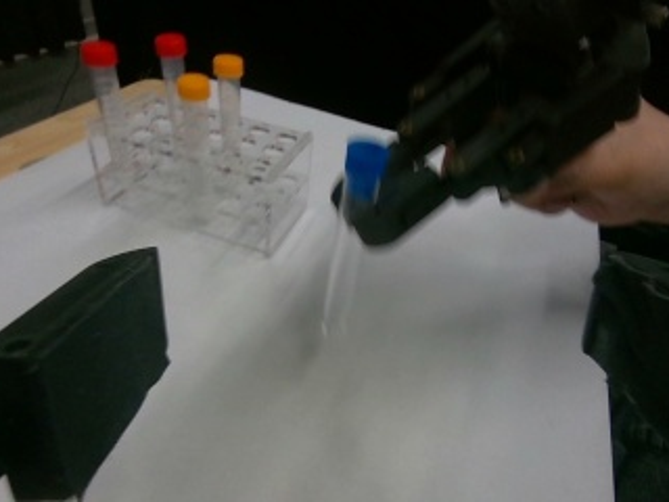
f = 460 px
- The point at x=205, y=272 is how far from the camera, in metres? Answer in JSON.
- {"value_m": 0.334}
- Along the viewing direction, how far away is the point at x=149, y=356, in metres? Answer in JSON.
- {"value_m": 0.085}
- Range to the point at x=201, y=469, in metres? Answer in JSON.
- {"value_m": 0.227}
- How far back from the lens is the point at x=387, y=134, in metres? Answer in JSON.
- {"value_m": 0.551}
- Along the viewing direction, how far away is the point at x=254, y=141, in metres? Answer in JSON.
- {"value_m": 0.353}
- Taking 0.7 metres as the threshold, is the point at x=281, y=208 beyond it from the camera? Answer in JSON.
- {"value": false}
- What's the depth to the point at x=373, y=237, in metres? Answer in JSON.
- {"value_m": 0.186}
